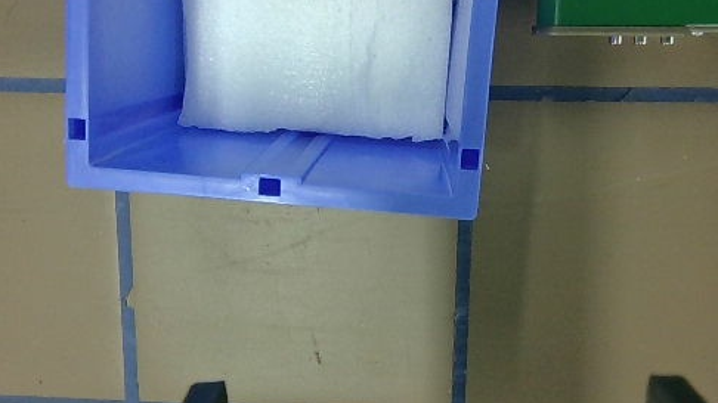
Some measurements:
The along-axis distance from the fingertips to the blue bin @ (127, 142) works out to 21 cm.
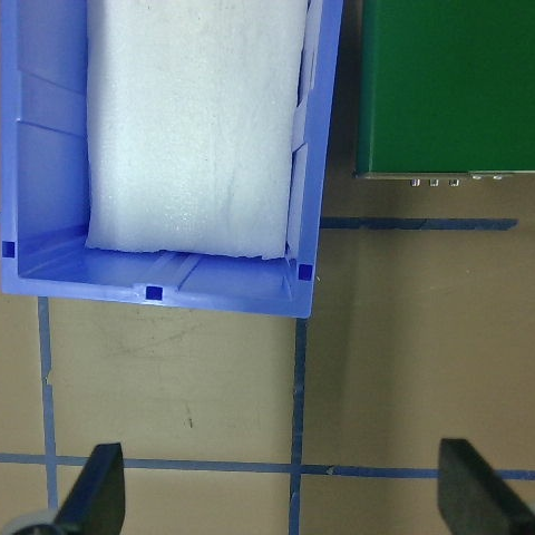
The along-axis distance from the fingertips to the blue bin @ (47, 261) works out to 21 cm.
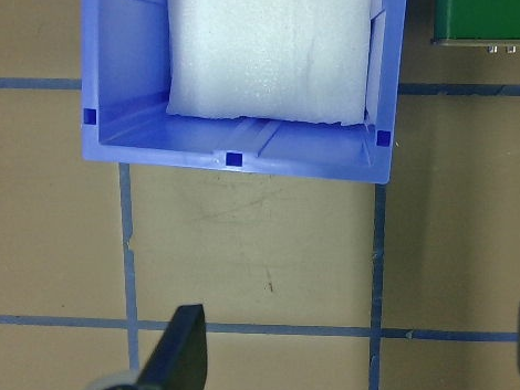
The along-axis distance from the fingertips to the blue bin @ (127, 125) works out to 21 cm.
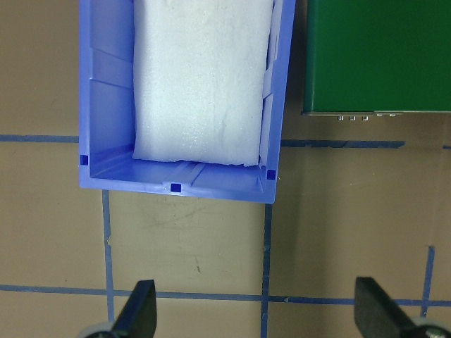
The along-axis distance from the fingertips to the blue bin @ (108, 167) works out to 21 cm.
